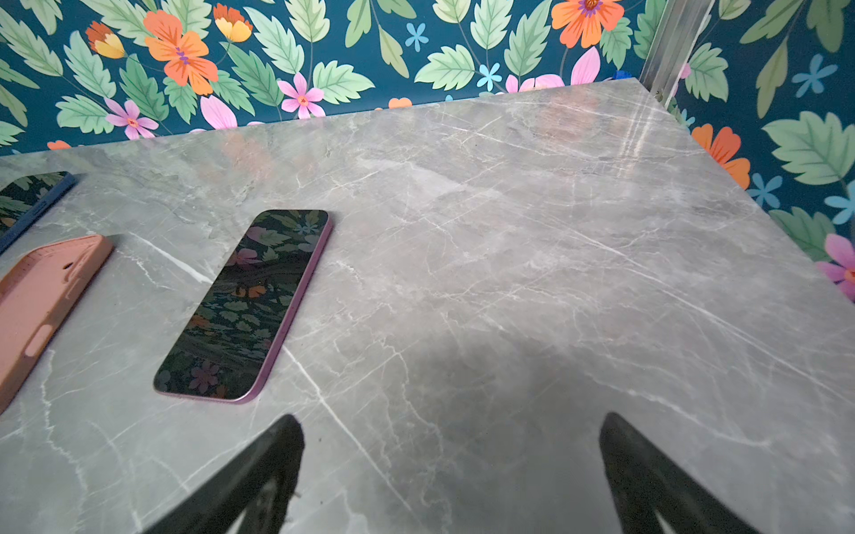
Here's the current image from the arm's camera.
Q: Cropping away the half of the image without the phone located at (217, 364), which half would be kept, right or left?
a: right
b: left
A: b
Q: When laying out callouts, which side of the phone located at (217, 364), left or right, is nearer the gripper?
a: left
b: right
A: b
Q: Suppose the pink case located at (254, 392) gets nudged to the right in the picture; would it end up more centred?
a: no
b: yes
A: b
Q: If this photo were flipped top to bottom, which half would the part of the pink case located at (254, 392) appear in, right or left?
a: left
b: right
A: a
